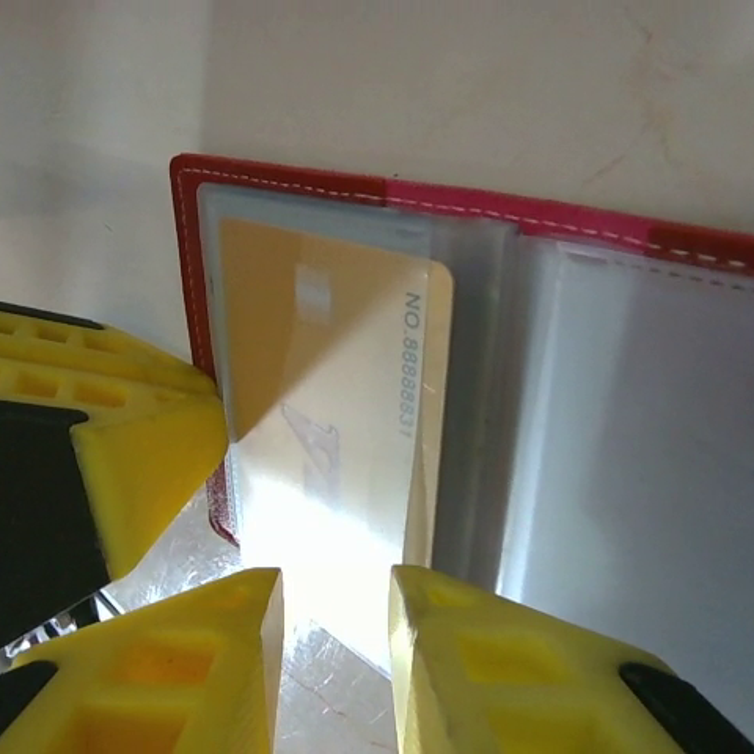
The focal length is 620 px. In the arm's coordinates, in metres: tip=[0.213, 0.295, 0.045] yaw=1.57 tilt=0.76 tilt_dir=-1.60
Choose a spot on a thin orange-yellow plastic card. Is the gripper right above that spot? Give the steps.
Thin orange-yellow plastic card: at (332, 393)
Going straight down, the gripper lands at: (421, 532)
Error right in the image ≈ -0.021 m
Error up in the image ≈ 0.020 m
Image right, in the arm's axes = (cos(yaw), sin(yaw)) = (cos(1.57), sin(1.57)) = (0.001, 1.000)
Image up, in the arm's axes = (-sin(yaw), cos(yaw)) = (-1.000, 0.001)
Move = error right * image right + error up * image up = -0.021 * (0.001, 1.000) + 0.020 * (-1.000, 0.001) = (-0.020, -0.021) m
New position = tip + move = (0.213, 0.295) + (-0.020, -0.021) = (0.193, 0.274) m
Length of the move = sqrt((-0.020)^2 + (-0.021)^2) = 0.029 m
Lined up (within 0.02 m)? 0.029 >= 0.02, so no
